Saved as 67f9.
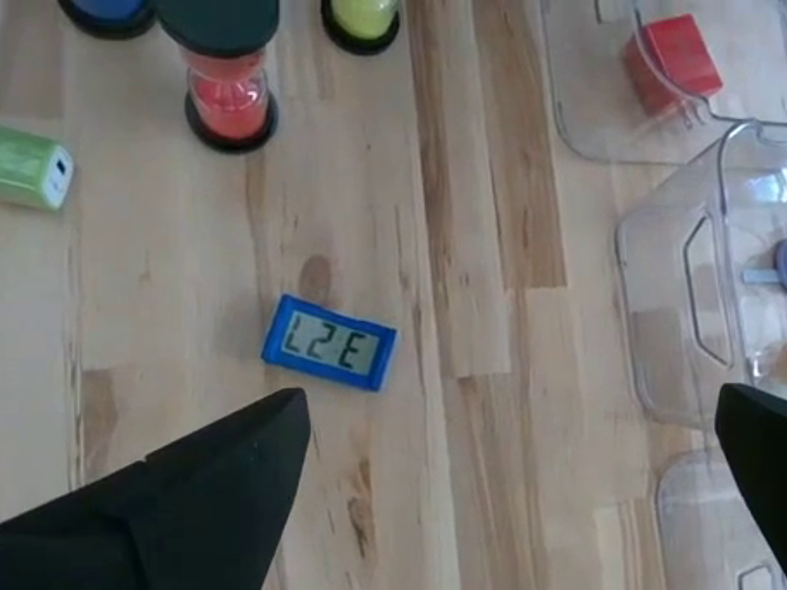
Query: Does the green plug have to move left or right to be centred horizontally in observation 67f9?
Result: Right
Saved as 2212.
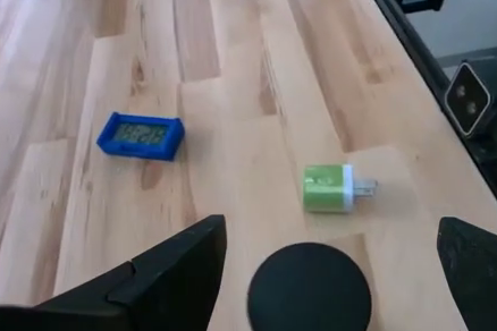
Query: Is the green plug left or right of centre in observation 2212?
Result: Right
